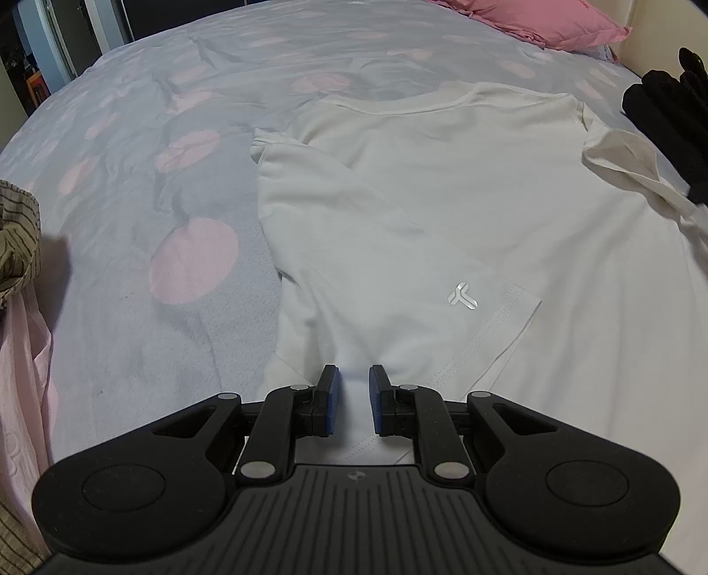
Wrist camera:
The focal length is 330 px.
I want to know how far the shirt at (465, 186) is from the camera. Give it in centimeters. Format: JSON
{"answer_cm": 24.1}
What's the z-distance of point (240, 205) from the camera (centimeters)? Format: JSON
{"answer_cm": 23.5}
Give the depth of the bed at (133, 133) relative to the camera. Give it in centimeters. Format: JSON
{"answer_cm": 32.5}
If I'm looking through this camera, how far away is point (302, 79) (centimeters)? Format: JSON
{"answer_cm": 36.0}
Give the 3D distance separating the shirt at (465, 186) and the bed at (133, 133). Give it in centimeters. Format: JSON
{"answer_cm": 41.1}
Please tell me the depth of point (550, 323) as seen from the camera. Give it in centimeters. Format: JSON
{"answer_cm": 18.1}
Work out which of point (92, 235) and point (351, 413) is closer to the camera. Format: JSON
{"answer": "point (351, 413)"}
Q: distance between point (191, 272) and point (92, 235) (centimeters)? Format: JSON
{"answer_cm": 13.9}
